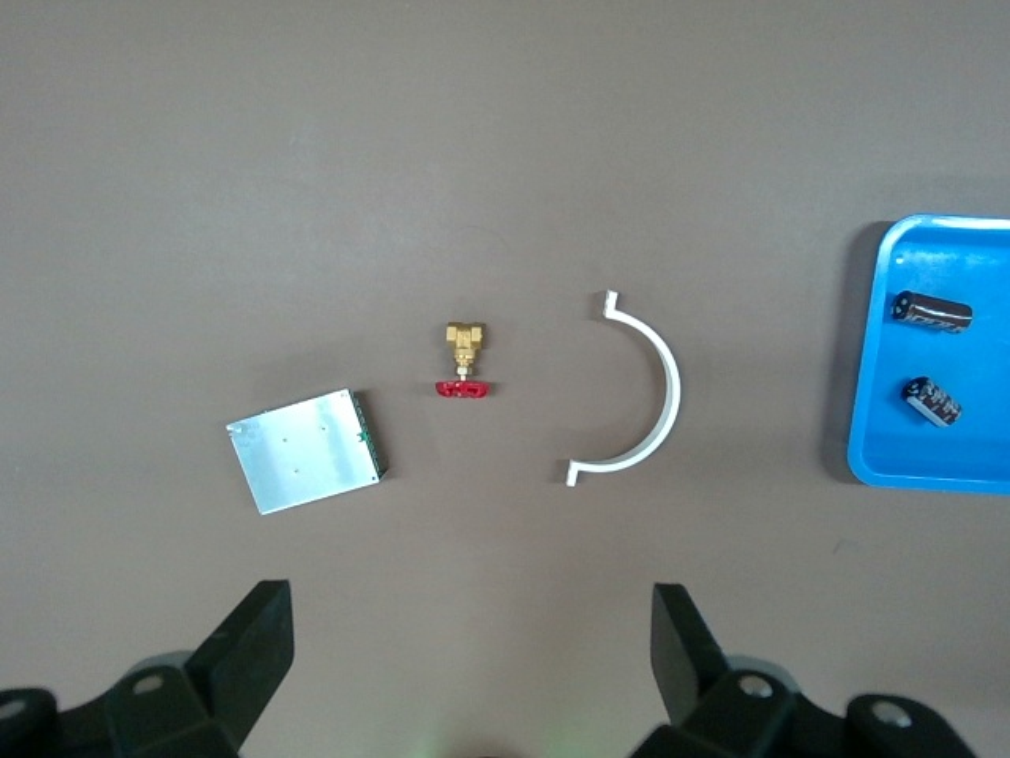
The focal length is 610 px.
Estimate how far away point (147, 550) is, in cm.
66.5
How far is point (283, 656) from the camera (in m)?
0.146
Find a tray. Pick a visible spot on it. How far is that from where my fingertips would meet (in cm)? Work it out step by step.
Where the fingertips would meet: at (471, 617), depth: about 16.4 cm
Tray: at (941, 256), depth: about 59.0 cm
Forward = object depth - fingertip depth = 59.0 - 16.4 = 42.6 cm
Right of the fingertips: about 43.0 cm
Down from the fingertips: about -18.8 cm
Straight-line distance = sqrt(forward^2 + right^2 + down^2) = sqrt(42.6^2 + 43.0^2 + (-18.8)^2) = 63.4 cm
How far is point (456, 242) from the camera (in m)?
0.605
